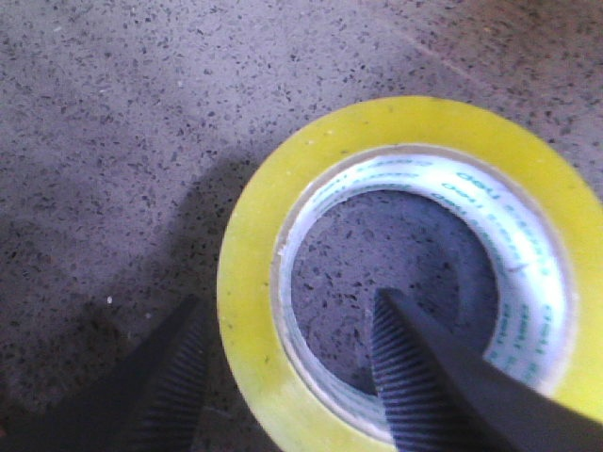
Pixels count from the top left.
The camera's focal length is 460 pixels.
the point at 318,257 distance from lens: 18cm
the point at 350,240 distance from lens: 18cm
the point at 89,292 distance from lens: 18cm
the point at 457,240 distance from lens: 17cm
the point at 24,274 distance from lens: 18cm
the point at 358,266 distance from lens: 17cm
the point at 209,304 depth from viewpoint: 18cm
